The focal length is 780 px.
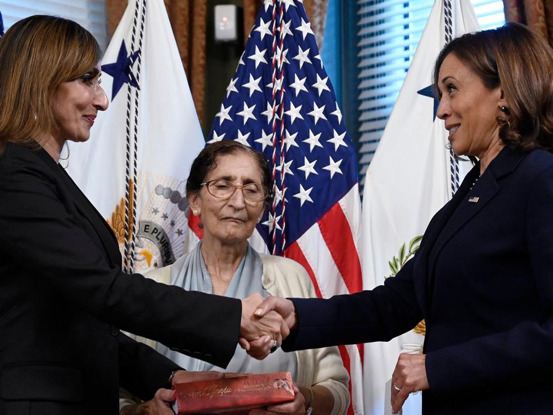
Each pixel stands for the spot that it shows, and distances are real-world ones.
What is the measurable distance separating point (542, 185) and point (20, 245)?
109cm

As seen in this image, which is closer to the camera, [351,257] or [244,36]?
[351,257]

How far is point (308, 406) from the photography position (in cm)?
244

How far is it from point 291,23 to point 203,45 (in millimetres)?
671

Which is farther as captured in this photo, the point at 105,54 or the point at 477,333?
the point at 105,54

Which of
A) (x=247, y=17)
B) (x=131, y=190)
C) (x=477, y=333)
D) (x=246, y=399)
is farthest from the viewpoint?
(x=247, y=17)

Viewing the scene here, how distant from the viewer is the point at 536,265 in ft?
5.07

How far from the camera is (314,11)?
388 centimetres

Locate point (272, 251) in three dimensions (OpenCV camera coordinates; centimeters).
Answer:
(-2, 18, 329)

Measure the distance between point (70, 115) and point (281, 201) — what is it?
1425mm

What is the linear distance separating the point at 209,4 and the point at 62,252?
272 cm

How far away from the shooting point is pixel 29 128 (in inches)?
71.6

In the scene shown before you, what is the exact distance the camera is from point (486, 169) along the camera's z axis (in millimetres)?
1772

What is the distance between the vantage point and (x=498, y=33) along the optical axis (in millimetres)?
1850

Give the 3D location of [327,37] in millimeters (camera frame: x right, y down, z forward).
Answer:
(270, -894, 4133)

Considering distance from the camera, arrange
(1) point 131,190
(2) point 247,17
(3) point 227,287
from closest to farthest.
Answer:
(3) point 227,287 → (1) point 131,190 → (2) point 247,17

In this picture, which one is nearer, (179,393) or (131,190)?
(179,393)

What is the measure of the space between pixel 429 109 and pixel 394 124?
15 centimetres

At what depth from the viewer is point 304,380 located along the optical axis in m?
2.60

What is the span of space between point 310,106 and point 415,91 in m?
0.46

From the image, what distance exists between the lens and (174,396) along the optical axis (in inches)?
84.9

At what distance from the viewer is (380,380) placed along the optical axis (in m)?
2.95

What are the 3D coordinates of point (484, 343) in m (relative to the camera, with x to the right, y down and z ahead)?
(0.41, 0.27, 1.56)
